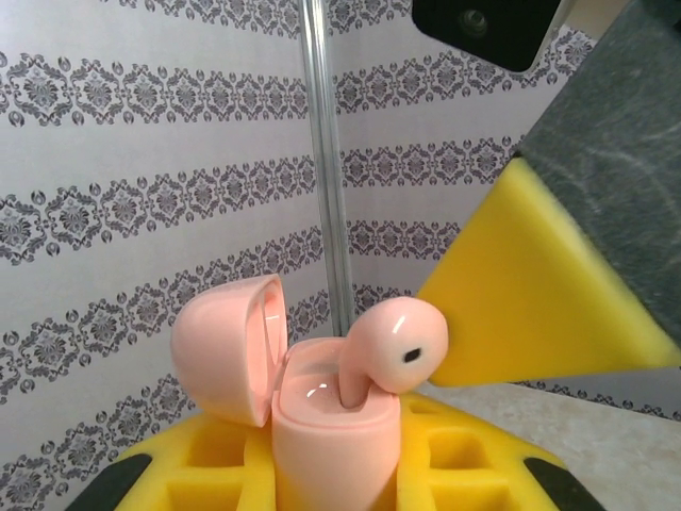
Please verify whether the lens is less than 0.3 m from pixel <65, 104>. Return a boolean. False
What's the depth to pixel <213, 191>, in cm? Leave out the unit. 62
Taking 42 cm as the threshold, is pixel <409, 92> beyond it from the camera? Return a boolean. True
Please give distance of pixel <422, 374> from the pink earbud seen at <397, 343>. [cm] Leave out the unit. 1
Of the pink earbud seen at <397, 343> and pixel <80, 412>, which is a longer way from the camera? pixel <80, 412>
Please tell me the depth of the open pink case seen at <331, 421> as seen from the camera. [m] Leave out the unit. 0.06
